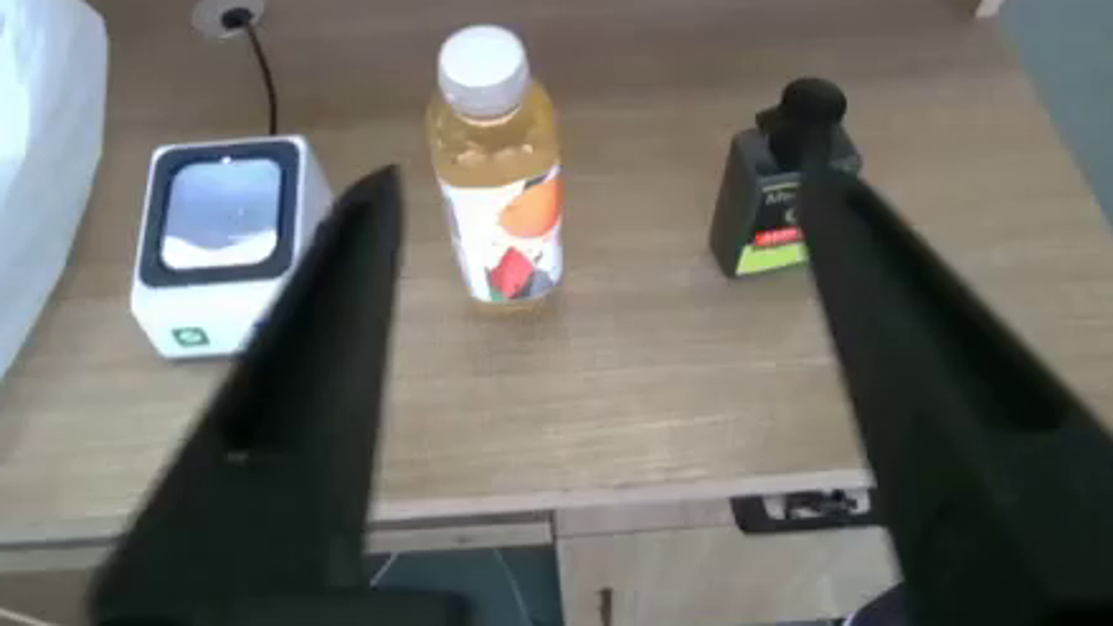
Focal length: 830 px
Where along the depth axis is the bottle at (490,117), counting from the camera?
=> 370 millimetres
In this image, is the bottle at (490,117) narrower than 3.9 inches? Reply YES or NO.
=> YES
